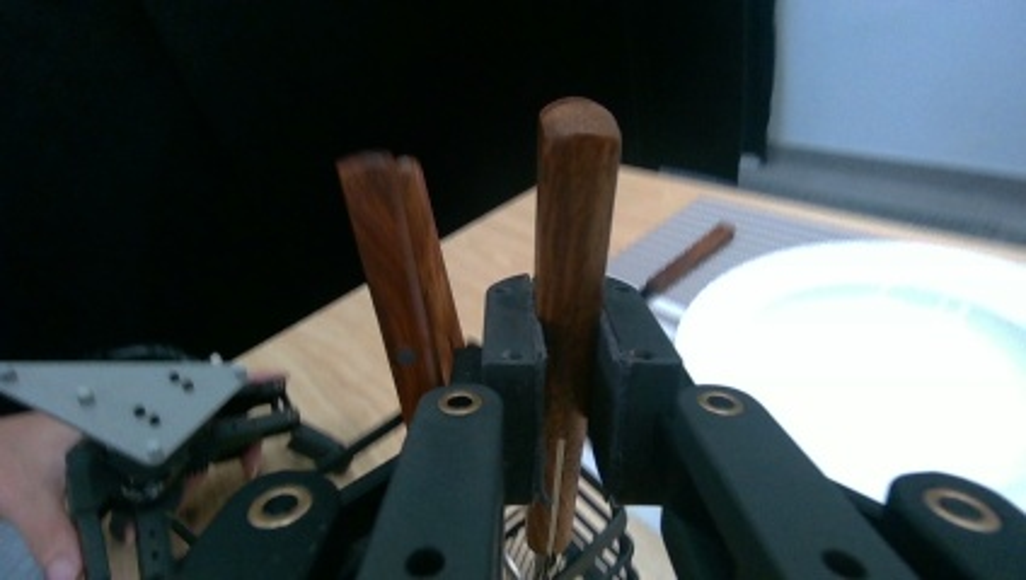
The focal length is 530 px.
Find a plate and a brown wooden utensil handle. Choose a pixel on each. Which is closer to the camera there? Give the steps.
Plate: at (860, 332), depth: about 31.9 cm
Brown wooden utensil handle: at (383, 180), depth: about 15.4 cm
Compare the depths: 15.4 < 31.9
Closer: brown wooden utensil handle
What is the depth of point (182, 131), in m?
0.97
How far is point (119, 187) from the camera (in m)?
0.94
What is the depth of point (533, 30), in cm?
133.5
